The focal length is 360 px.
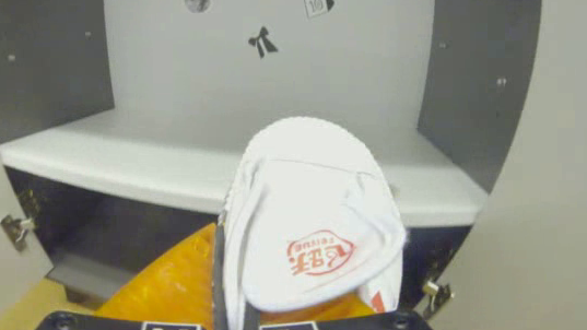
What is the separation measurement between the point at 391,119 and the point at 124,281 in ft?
1.491

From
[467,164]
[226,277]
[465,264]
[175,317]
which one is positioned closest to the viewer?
[175,317]

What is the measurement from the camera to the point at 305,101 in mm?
507

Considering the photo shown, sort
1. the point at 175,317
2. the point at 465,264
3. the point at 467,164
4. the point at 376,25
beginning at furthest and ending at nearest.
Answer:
1. the point at 376,25
2. the point at 467,164
3. the point at 465,264
4. the point at 175,317

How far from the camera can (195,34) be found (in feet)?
1.496

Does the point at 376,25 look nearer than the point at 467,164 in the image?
No

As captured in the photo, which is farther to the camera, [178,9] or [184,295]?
[178,9]

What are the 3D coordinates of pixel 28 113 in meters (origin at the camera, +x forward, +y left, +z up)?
(0.322, 0.308, 0.054)

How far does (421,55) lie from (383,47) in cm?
5.9

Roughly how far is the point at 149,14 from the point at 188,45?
8.3 centimetres

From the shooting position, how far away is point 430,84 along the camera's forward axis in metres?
0.455

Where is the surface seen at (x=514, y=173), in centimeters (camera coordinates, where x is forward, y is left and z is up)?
(21.1, -15.6, -1.6)

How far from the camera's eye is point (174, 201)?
274 millimetres

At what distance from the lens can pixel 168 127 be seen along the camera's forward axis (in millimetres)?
455

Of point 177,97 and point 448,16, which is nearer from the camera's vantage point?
point 448,16

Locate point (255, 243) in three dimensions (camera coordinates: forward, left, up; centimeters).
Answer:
(12.6, 1.3, -3.3)

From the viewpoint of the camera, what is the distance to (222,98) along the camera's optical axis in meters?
0.514

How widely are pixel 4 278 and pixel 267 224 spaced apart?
1.249 feet

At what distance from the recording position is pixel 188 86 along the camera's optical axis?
0.506m

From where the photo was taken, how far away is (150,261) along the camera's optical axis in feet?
1.428

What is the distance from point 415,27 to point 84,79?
19.06 inches

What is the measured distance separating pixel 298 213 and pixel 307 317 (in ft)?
0.161

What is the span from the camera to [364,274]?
12.0 cm
